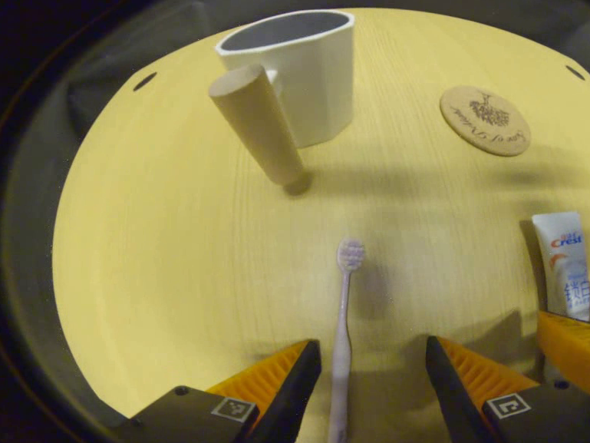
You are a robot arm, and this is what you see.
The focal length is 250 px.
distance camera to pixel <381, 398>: 12 cm
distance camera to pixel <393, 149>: 16 cm
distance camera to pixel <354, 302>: 14 cm
